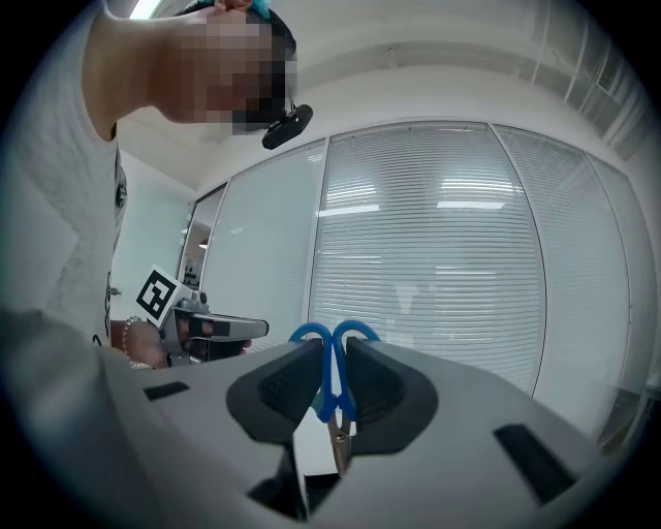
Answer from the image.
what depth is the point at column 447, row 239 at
about 0.548 metres
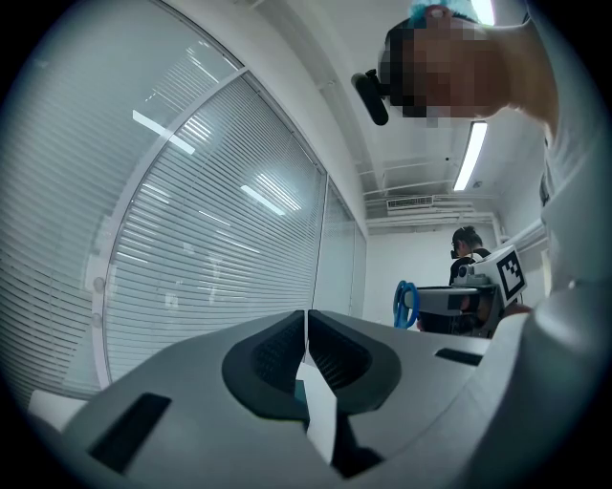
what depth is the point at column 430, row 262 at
about 2.479 metres
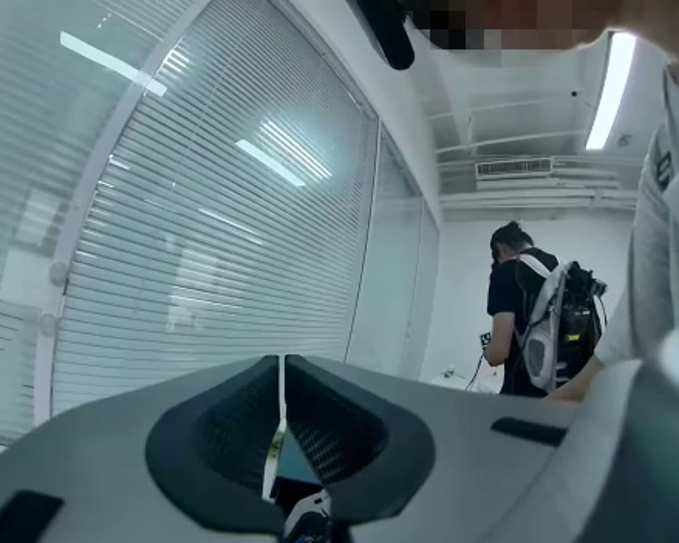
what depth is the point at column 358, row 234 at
about 1.137 metres
